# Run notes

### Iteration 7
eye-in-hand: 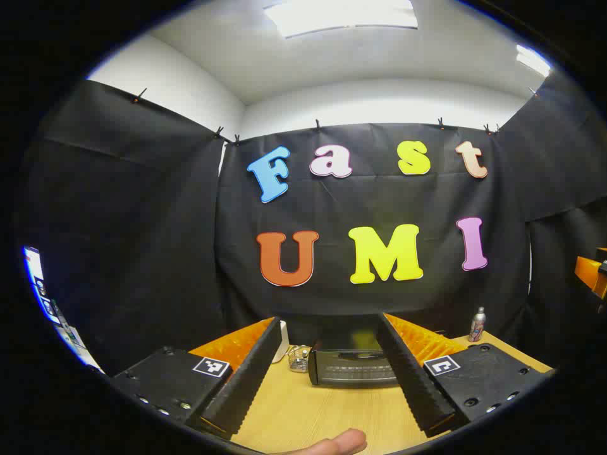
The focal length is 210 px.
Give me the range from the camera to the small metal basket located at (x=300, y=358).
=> The small metal basket located at (x=300, y=358) sits about 55.8 cm away.
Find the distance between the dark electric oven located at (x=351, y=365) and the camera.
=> About 40.6 cm.
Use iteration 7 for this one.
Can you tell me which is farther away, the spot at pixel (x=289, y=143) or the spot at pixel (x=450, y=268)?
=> The farther one is the spot at pixel (x=289, y=143).

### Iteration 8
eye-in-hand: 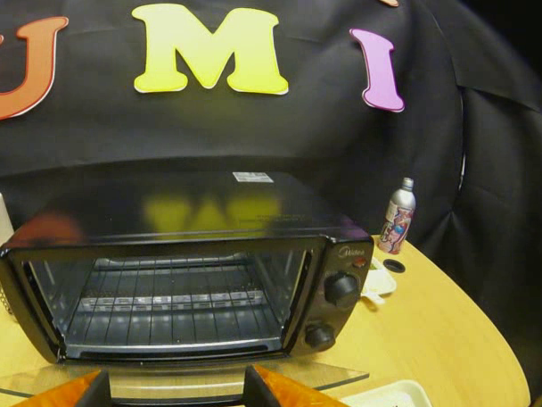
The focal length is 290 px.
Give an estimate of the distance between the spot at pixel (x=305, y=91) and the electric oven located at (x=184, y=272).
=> That's roughly 56.2 cm.
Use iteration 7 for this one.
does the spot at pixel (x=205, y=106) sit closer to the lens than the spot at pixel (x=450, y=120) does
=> No.
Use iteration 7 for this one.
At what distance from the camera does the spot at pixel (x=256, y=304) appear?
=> Its depth is about 93.8 cm.
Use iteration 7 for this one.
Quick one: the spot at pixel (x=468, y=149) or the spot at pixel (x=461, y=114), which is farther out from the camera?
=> The spot at pixel (x=461, y=114) is further.
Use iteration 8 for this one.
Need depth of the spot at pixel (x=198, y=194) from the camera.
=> Somewhere near 28.8 cm.
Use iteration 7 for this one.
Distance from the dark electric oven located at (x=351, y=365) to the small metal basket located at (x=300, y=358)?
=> My estimate is 22.6 cm.
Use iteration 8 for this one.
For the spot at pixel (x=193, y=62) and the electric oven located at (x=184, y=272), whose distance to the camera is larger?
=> That's the spot at pixel (x=193, y=62).
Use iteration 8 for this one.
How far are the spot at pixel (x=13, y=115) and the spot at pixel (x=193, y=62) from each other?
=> roughly 42.4 cm
